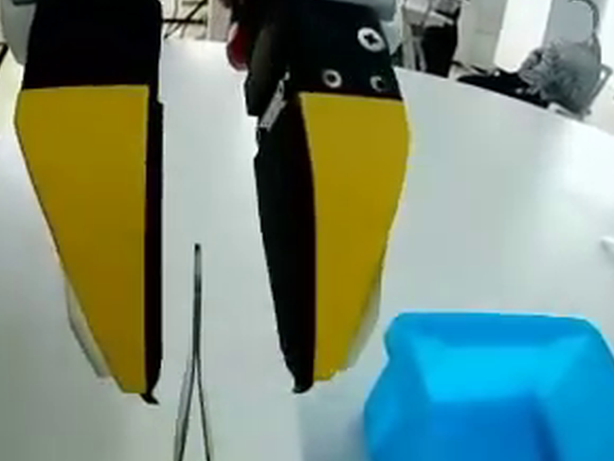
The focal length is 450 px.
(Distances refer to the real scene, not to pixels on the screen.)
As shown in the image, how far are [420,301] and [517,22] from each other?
4.416m

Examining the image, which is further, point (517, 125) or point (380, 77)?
point (517, 125)

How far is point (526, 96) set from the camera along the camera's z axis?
6.302 ft

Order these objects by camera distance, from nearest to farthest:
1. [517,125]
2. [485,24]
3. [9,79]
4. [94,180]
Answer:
[94,180], [517,125], [9,79], [485,24]

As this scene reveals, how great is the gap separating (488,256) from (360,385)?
0.536ft

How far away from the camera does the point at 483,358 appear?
177mm

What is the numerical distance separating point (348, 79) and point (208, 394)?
0.145m

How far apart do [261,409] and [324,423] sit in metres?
0.028

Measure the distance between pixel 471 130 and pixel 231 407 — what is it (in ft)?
1.565

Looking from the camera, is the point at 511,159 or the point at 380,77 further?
the point at 511,159

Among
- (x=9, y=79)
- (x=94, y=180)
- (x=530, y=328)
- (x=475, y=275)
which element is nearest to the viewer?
(x=94, y=180)

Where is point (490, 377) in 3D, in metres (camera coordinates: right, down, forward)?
(0.087, 0.063, 0.186)

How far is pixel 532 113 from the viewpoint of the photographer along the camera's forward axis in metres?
0.724

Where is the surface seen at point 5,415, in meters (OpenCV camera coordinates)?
(-0.118, 0.074, 0.138)

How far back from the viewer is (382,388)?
16.3 cm

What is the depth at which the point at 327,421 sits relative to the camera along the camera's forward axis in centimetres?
17.6

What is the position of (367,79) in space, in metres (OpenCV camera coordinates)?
(0.012, -0.027, 0.076)

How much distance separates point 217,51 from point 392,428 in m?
0.592

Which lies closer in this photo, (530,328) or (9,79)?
(530,328)

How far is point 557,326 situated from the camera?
18.0 centimetres

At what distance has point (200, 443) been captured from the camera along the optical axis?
156 mm

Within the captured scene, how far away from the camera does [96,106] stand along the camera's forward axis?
0.059m

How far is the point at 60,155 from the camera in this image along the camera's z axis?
57 millimetres
